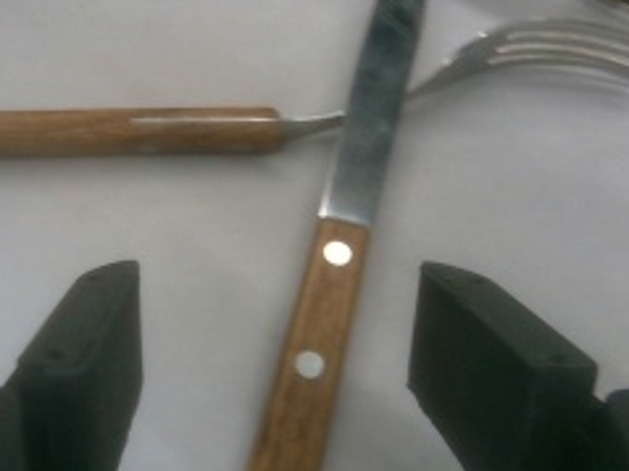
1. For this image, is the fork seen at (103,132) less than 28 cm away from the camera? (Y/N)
Y
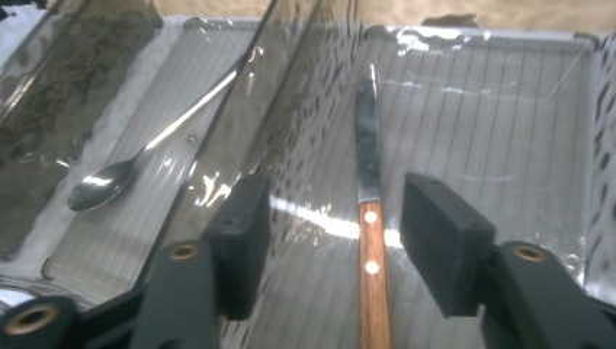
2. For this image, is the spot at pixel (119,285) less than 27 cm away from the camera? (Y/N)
Y
